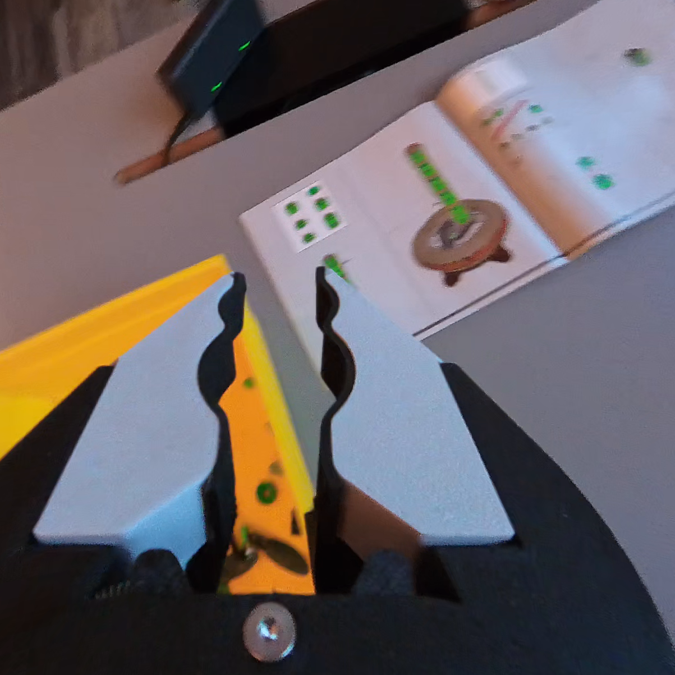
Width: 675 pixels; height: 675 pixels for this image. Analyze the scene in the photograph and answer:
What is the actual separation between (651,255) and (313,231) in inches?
9.45

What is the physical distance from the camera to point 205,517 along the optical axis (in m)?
0.071

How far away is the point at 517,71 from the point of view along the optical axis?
14.66 inches

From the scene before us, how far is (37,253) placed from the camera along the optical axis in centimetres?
42.0

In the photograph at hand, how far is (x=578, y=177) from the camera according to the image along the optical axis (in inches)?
13.52

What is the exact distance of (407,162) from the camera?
0.378 m

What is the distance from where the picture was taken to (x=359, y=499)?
0.071 metres

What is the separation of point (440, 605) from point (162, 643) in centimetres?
3.1

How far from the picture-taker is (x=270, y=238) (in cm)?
38.4

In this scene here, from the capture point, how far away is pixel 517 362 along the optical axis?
1.094 feet

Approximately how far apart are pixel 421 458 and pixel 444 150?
1.147 ft

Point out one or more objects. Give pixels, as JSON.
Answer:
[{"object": "yellow bin", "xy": [71, 384]}]

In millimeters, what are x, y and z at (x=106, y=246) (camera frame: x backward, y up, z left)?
(-409, 90, 227)

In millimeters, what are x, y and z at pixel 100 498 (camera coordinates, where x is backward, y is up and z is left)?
(-66, -24, 37)
